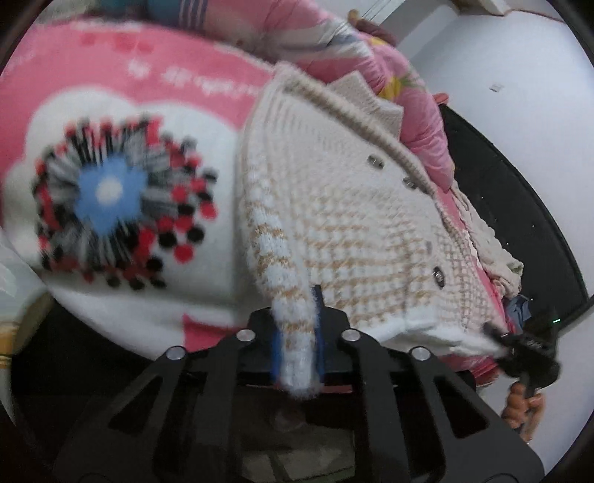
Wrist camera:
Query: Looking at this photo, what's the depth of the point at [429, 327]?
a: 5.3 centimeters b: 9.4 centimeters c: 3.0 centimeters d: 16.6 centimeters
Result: d: 16.6 centimeters
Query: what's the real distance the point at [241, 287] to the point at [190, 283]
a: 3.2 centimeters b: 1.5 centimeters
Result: a: 3.2 centimeters
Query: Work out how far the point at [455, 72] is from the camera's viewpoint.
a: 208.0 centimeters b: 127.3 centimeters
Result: b: 127.3 centimeters
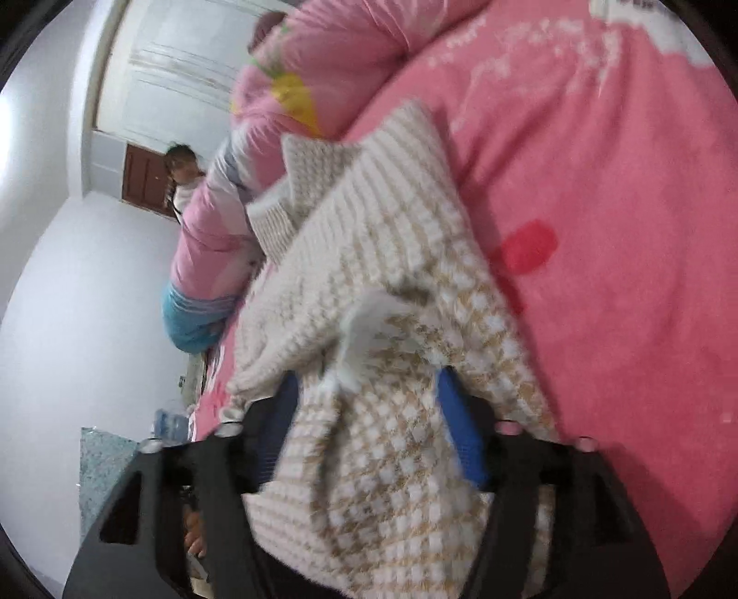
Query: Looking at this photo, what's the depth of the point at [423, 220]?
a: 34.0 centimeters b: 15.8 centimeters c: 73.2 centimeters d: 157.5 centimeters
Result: b: 15.8 centimeters
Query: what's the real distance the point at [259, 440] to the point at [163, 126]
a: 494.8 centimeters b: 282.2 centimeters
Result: b: 282.2 centimeters
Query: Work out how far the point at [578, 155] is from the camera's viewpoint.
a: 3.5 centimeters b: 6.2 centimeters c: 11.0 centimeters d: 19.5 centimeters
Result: c: 11.0 centimeters
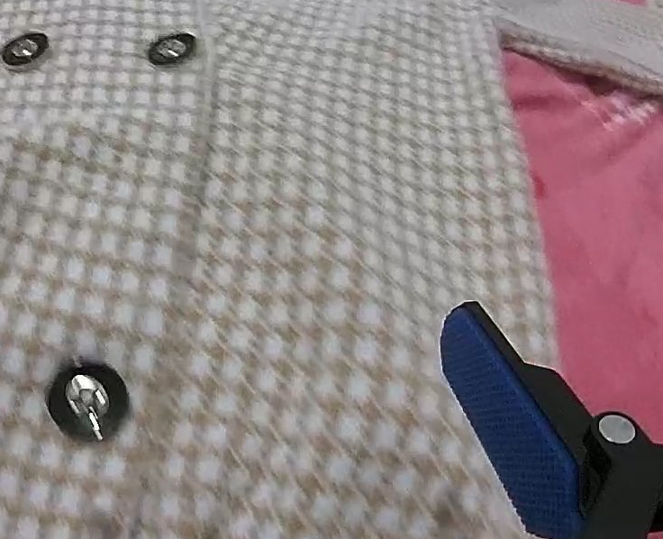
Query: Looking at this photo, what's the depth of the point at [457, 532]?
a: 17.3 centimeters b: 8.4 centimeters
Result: a: 17.3 centimeters
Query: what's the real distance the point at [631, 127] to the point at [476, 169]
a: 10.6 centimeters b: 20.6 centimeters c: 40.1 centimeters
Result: b: 20.6 centimeters
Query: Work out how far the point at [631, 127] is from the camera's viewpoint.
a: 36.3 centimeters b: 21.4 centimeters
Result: a: 36.3 centimeters
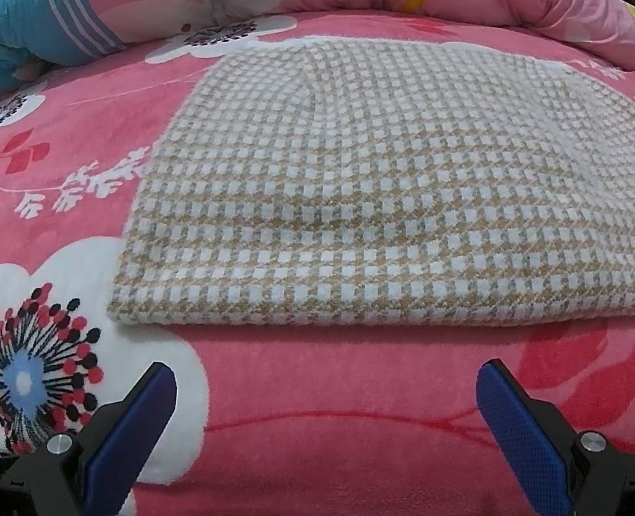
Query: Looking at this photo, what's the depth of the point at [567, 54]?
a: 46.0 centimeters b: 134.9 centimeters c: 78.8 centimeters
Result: a: 46.0 centimeters
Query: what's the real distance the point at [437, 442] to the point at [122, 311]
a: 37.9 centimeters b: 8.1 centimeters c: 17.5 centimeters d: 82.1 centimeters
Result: c: 17.5 centimeters
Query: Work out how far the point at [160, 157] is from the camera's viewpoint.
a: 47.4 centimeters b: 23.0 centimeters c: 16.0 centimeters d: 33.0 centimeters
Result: b: 23.0 centimeters
